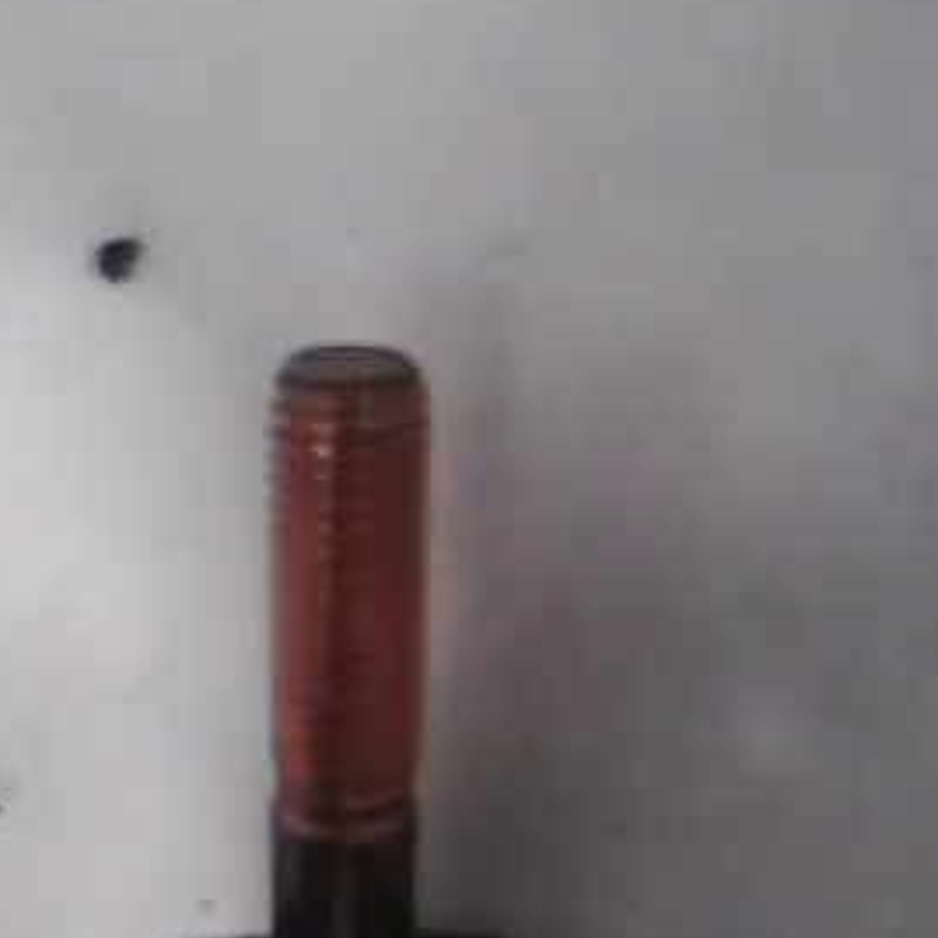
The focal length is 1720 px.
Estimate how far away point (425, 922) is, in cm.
13.0
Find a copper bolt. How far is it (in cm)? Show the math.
Pixel: (355, 404)
Edges: (351, 348), (351, 838)
Size in the image = 838 - 348 = 490 px
Actual size ~ 3.0 cm
Distance = focal length * actual size / size in the image = 1720 * 3.0 / 490 = 10.5 cm
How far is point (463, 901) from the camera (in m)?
0.13
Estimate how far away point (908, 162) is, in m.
0.09
